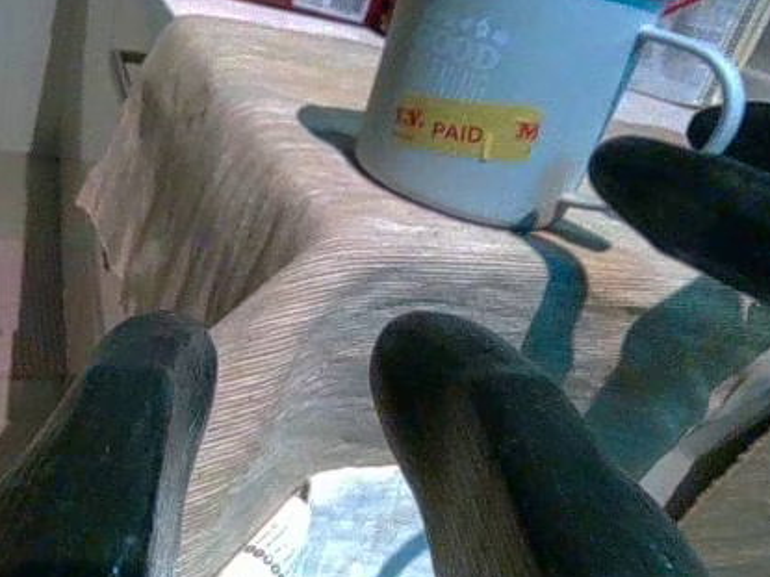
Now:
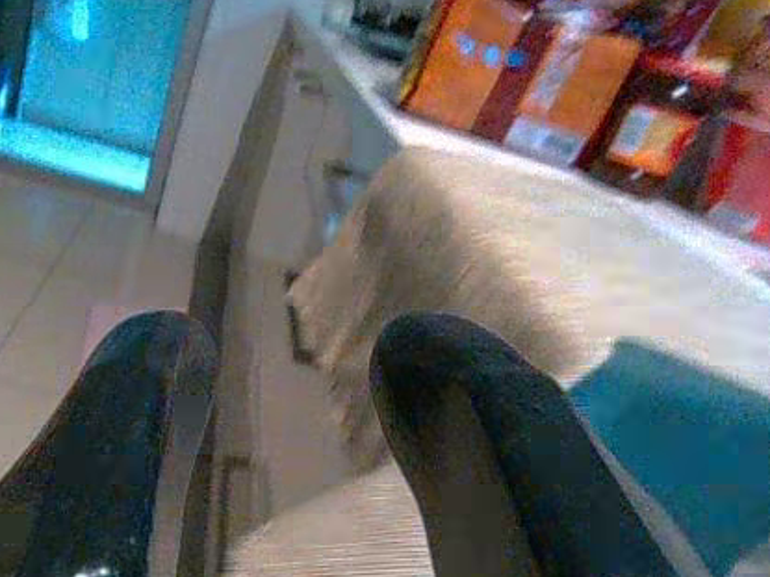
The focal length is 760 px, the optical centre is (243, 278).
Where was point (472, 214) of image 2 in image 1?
[235, 83]
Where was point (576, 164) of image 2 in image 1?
[366, 21]
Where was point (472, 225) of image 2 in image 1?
[233, 95]
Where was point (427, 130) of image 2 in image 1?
[207, 0]
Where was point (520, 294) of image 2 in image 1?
[271, 165]
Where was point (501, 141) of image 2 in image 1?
[290, 5]
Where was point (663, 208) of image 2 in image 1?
hidden
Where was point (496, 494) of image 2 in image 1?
on the gripper
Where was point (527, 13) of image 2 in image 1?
out of view
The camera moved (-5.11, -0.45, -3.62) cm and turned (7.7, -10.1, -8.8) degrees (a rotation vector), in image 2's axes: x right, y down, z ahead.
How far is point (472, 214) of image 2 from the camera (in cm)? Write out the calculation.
Same point in image 1: (235, 83)
Lens distortion: small
Without the rotation = (235, 83) rotated by (-7.7, 10.1, 8.8) degrees = (390, 198)
Disparity in x = 390 - 472 = -82 px
Pixels from centre = 390 - 243 = 147 px
Depth = (focal length · move right - pixels from centre · move ahead) / disparity = (760 · (-5.11) - 147 · (-3.62)) / (-82) = (-3883.6 - (-532.14)) / (-82) = -3351.46 / (-82) = 40.9 cm
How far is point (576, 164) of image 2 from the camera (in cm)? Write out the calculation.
Same point in image 1: (366, 21)
Lens distortion: small
Without the rotation = (366, 21) rotated by (-7.7, 10.1, 8.8) degrees = (533, 153)
Disparity in x = 533 - 576 = -43 px
Pixels from centre = 533 - 243 = 290 px
Depth = (focal length · move right - pixels from centre · move ahead) / disparity = (760 · (-5.11) - 290 · (-3.62)) / (-43) = (-3883.6 - (-1049.8)) / (-43) = -2833.8 / (-43) = 65.9 cm
